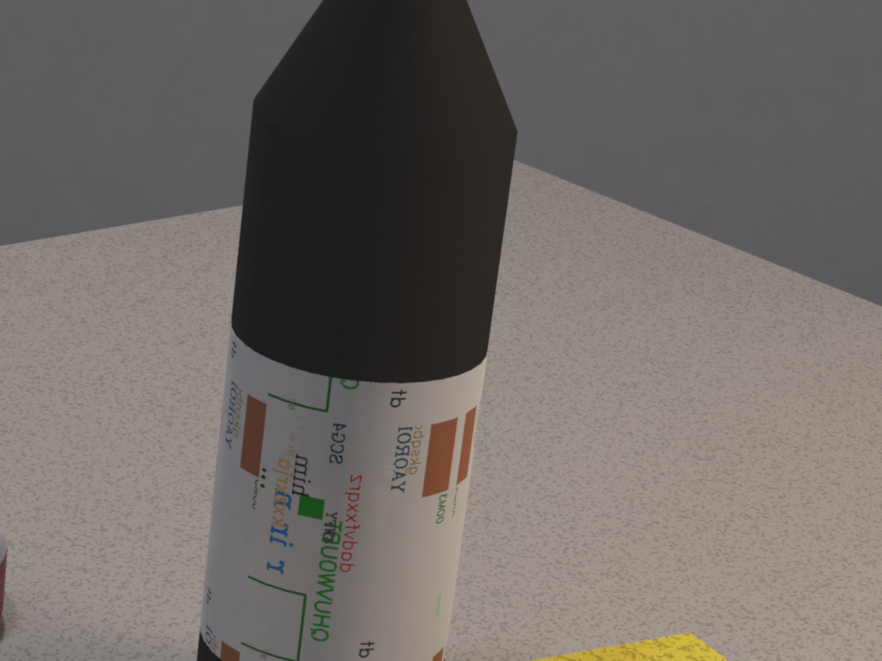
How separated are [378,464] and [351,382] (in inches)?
1.21

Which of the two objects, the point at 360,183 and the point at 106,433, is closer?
the point at 360,183

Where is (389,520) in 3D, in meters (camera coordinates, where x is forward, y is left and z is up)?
(0.872, 0.017, -0.063)

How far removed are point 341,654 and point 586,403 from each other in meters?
0.420

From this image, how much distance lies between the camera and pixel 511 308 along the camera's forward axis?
4.600 feet

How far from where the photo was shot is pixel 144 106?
3.422 m

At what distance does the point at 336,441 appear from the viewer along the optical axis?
2.817 feet

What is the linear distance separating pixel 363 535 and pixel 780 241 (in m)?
2.696

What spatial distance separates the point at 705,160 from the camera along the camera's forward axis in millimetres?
3474

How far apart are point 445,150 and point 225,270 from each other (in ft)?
1.921

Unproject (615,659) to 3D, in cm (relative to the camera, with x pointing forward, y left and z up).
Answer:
(95.8, -6.4, -12.0)

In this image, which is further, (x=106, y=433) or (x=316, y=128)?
(x=106, y=433)

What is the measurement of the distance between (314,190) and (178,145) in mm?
2633

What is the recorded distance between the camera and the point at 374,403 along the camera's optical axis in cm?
85.4

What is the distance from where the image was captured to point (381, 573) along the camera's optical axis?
2.882 ft

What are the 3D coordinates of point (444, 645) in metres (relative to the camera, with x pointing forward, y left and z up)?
(0.920, -0.001, -0.111)

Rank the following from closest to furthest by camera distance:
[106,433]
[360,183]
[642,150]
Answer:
[360,183] → [106,433] → [642,150]

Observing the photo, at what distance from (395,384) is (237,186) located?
8.633 feet

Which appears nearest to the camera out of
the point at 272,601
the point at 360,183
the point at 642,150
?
the point at 360,183

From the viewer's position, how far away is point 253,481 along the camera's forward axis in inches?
34.48

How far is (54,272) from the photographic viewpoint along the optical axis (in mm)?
1367

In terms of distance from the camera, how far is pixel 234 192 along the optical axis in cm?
346.7
